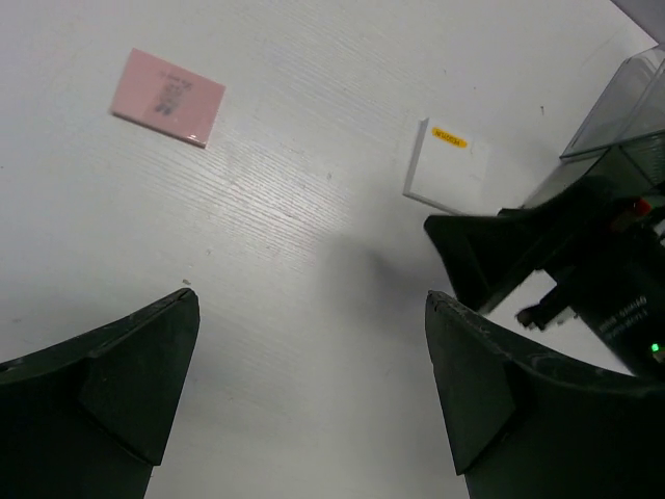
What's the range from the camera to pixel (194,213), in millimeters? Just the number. 332
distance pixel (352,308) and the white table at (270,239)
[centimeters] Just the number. 9.7
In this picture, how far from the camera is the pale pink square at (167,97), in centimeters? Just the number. 32.1
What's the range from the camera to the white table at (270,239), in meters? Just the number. 0.351
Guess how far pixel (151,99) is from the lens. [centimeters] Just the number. 31.8
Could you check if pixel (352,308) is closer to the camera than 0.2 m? no
